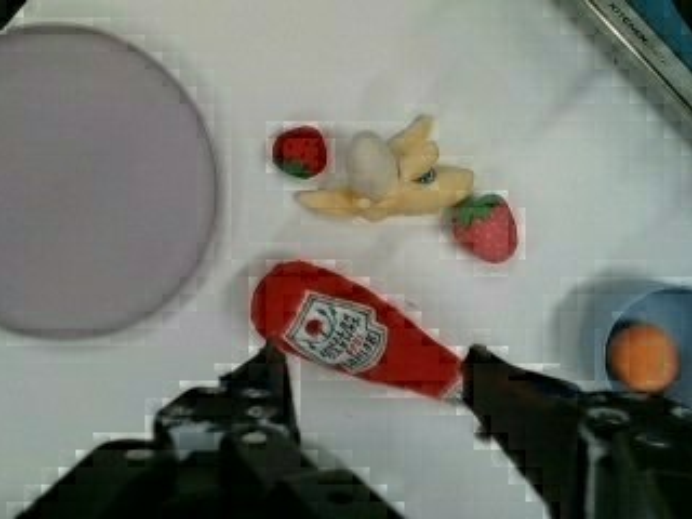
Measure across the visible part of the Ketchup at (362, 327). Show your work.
Real span ≈ 6.6 cm
Endpoints: (344, 373), (376, 295)
Span in the image = √((376 - 344)² + (373 - 295)²) = 84 px
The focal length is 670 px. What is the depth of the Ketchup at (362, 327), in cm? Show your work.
Distance = focal length · real span / span in the image = 670 · 6.6 / 84 = 52.6 cm
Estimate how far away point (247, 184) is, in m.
0.550
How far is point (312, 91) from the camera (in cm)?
55.2
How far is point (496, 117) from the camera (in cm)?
55.5
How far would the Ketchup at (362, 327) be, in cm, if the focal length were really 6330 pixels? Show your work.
Distance = focal length · real span / span in the image = 6330 · 6.6 / 84 = 497.4 cm
